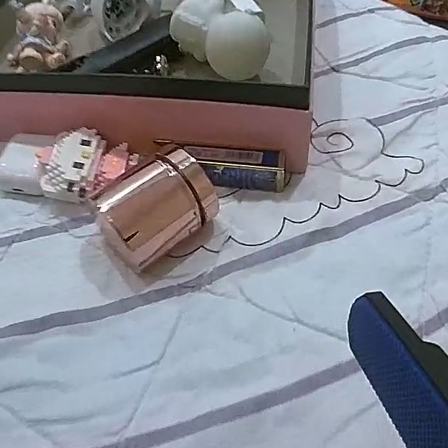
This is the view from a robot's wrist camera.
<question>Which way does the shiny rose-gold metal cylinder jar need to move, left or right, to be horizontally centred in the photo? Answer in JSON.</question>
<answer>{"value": "right"}</answer>
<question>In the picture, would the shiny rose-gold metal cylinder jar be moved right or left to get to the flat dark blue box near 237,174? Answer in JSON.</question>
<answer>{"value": "right"}</answer>
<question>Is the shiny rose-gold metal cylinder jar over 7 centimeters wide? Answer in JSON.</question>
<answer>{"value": false}</answer>
